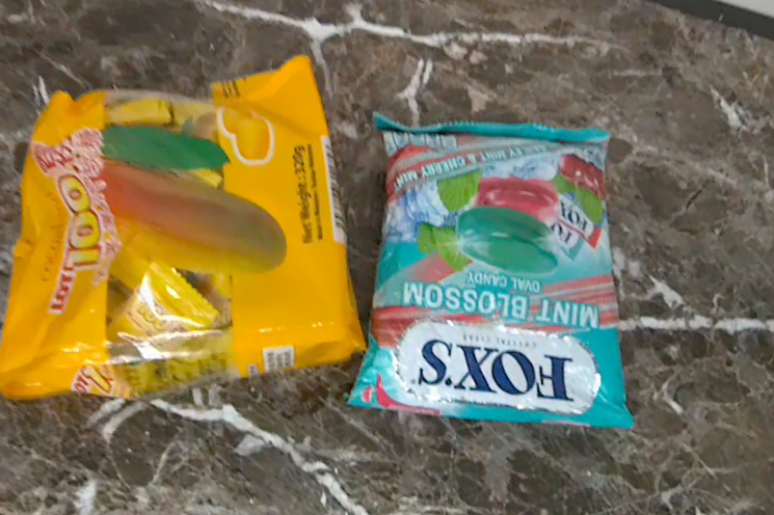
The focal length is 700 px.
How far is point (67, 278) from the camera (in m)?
0.294
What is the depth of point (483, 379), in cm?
32.2
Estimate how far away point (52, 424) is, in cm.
32.5
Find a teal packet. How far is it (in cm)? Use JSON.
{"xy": [494, 278], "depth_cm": 32.9}
